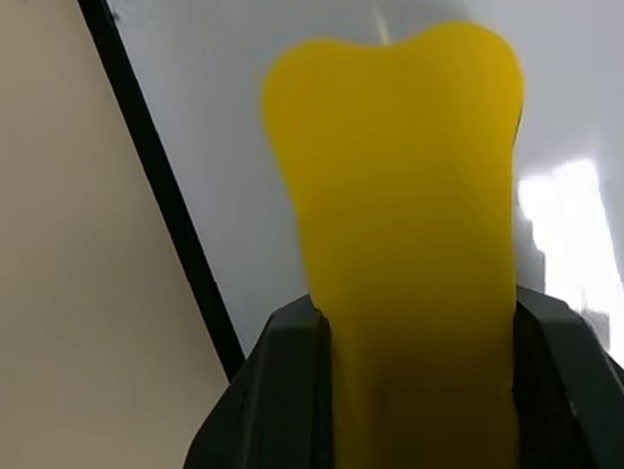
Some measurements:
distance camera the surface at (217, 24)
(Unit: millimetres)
It's roughly 101 millimetres from the lens.

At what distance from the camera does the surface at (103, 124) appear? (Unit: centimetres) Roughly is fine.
Depth: 11 centimetres.

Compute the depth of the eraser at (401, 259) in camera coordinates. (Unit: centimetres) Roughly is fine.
About 8 centimetres from the camera.

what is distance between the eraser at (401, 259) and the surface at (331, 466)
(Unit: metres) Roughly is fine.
I get 0.03 metres.

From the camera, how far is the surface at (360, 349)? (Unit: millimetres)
Its depth is about 81 millimetres.

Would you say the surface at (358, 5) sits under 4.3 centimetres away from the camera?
Nope

